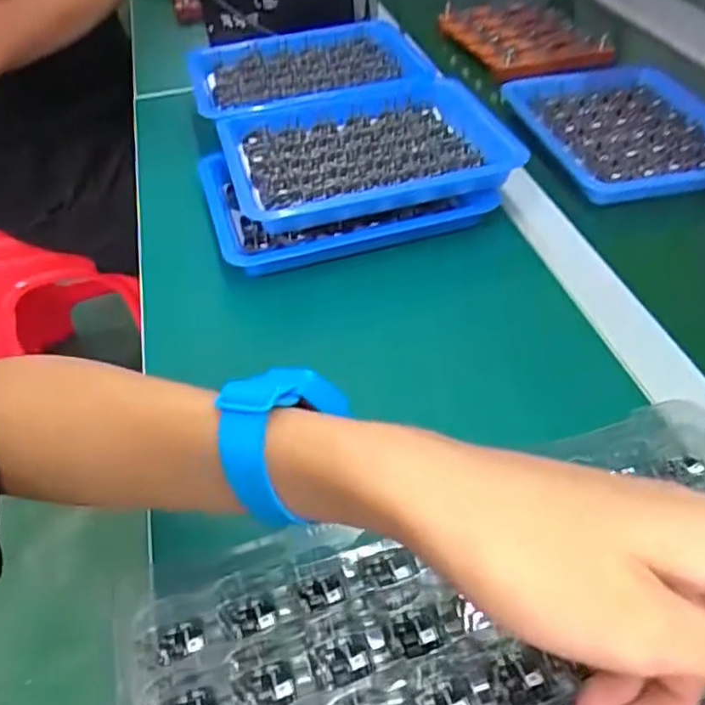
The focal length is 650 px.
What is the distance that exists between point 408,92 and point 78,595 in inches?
35.35

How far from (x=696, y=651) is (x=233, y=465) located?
0.495ft

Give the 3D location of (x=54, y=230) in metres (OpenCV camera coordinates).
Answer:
(-0.425, -0.174, 0.938)

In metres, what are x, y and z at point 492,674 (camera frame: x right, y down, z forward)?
(0.057, 0.132, 0.262)

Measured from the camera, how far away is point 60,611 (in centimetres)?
99.9

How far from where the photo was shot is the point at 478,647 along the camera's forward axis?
27.0 centimetres

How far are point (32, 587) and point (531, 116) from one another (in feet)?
3.196

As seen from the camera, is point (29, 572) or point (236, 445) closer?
point (236, 445)

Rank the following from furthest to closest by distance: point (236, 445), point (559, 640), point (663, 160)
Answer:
point (663, 160)
point (236, 445)
point (559, 640)

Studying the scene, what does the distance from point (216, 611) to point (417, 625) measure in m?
0.089

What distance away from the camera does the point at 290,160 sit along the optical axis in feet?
1.690

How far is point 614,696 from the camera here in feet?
0.696

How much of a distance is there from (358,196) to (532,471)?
0.305 metres

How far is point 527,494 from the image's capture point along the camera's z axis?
190 millimetres

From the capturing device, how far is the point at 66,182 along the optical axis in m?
0.897

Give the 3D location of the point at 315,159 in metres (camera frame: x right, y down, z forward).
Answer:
(-0.029, -0.152, 0.518)

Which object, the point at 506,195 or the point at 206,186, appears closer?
the point at 506,195

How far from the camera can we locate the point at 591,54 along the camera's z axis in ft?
2.401

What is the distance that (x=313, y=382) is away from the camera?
23.9 cm

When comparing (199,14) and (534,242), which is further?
(199,14)

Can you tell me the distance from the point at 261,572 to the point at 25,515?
2.987ft

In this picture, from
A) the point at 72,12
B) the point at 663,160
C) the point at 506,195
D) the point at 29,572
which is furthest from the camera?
the point at 29,572

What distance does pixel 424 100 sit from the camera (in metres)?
0.553
